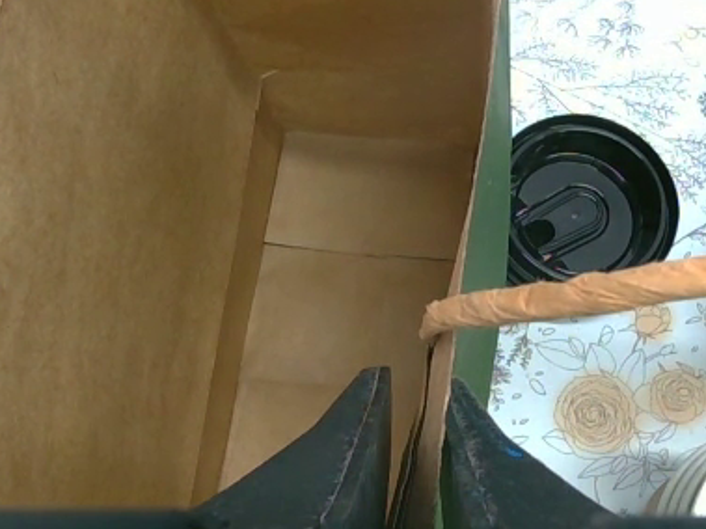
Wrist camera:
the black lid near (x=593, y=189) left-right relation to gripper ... right
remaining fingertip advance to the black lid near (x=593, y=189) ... 188 mm
